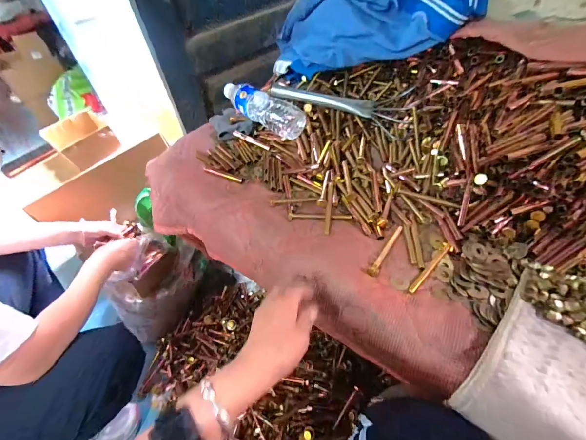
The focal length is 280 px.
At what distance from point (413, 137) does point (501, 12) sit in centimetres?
27.6

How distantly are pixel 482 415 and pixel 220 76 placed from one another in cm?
87.0

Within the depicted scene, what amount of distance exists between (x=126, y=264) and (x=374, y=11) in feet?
2.484

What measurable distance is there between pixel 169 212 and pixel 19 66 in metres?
1.378

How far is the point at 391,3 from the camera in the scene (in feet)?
1.751

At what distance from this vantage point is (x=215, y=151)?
586 millimetres

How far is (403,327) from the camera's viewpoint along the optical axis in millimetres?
357

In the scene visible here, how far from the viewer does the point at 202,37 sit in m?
0.693

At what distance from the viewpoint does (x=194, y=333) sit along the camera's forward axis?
2.520ft

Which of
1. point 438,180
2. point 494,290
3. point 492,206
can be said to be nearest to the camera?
point 494,290

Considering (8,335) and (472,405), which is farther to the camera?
(8,335)

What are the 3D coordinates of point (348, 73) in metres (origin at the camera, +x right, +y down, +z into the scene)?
(0.128, -0.338, 0.647)

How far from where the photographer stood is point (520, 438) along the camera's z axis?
0.869 ft

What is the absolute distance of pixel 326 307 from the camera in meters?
0.407

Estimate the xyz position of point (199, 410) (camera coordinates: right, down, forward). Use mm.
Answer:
(-85, 173, 256)

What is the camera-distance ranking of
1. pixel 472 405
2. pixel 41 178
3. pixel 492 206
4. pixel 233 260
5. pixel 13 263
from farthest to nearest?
pixel 41 178 > pixel 13 263 > pixel 233 260 > pixel 492 206 > pixel 472 405

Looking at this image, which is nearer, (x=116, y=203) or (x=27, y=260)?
(x=27, y=260)

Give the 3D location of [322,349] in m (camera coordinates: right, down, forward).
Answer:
(0.077, 0.331, 0.720)

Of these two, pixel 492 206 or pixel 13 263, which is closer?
pixel 492 206

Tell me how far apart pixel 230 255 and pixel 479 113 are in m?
0.504

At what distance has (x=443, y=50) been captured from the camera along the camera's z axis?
54.2cm

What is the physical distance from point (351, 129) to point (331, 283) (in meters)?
0.359

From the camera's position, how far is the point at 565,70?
42.2 cm
